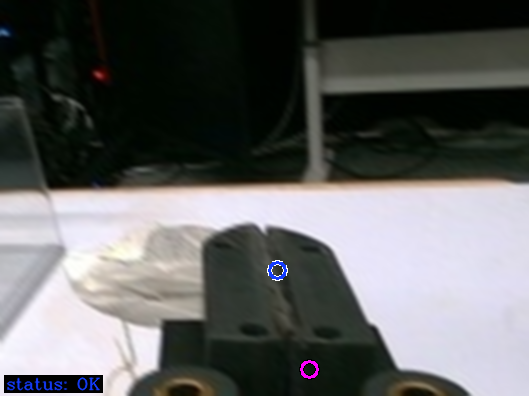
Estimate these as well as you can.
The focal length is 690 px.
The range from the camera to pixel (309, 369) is 0.078 metres.
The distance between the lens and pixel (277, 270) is 0.103 metres.
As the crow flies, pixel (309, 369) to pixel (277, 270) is 0.026 metres.
